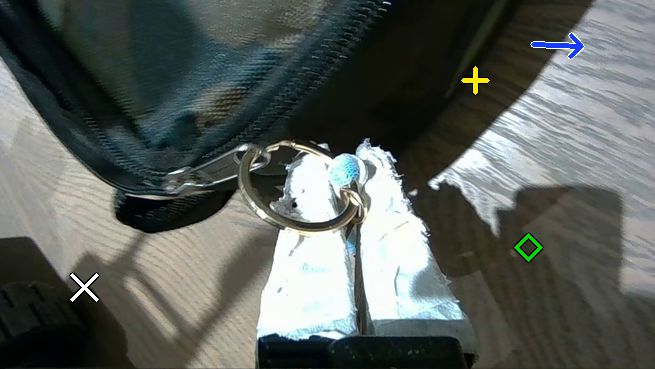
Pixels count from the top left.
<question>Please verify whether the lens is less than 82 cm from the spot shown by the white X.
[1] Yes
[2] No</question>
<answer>1</answer>
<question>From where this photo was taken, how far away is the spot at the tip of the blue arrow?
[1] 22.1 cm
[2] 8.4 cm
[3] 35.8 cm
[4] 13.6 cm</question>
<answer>1</answer>
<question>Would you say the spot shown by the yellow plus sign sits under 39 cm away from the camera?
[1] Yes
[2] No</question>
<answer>1</answer>
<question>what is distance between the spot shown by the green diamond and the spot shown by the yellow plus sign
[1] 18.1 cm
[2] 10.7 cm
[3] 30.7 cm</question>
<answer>2</answer>
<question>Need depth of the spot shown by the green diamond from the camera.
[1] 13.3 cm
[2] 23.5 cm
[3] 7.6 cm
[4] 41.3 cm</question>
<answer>2</answer>
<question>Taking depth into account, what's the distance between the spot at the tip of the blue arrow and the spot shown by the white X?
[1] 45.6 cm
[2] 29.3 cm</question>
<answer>1</answer>
